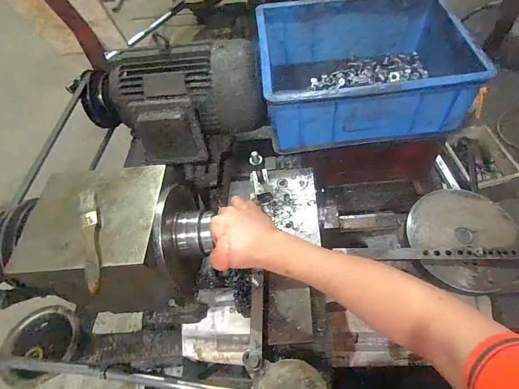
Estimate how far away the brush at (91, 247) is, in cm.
40.2
